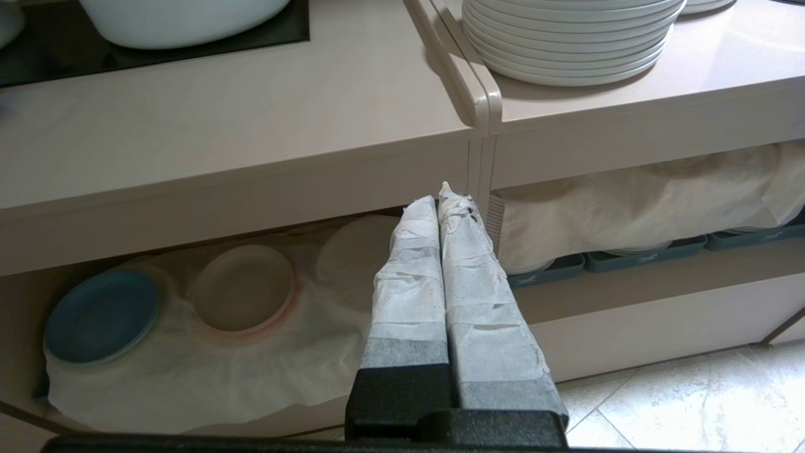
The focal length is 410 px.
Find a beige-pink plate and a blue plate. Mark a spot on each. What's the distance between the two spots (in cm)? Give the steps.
Beige-pink plate: at (243, 289), depth: about 80.1 cm
Blue plate: at (100, 315), depth: about 78.0 cm
Difference across the image: about 27.7 cm
Depth difference = 80.1 - 78.0 = 2.1 cm
Distance = sqrt(difference across the image^2 + depth difference^2) = sqrt(27.7^2 + 2.1^2) = 27.8 cm
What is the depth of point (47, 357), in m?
0.725
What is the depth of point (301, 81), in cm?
50.2
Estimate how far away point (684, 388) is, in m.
1.059
